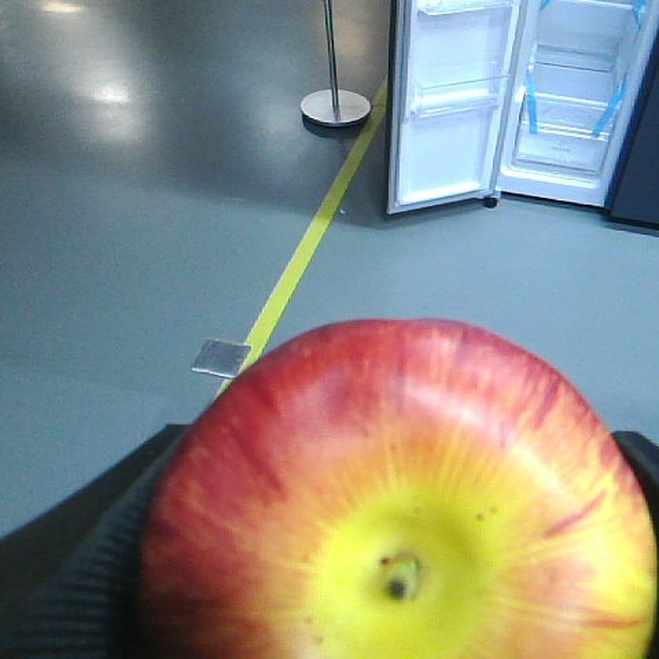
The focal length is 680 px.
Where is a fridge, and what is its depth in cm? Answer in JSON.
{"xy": [515, 95], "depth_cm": 201.1}
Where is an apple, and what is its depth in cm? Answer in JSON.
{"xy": [400, 490], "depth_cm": 8.7}
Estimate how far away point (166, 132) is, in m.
2.511
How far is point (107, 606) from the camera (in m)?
0.080
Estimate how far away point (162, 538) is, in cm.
8.7
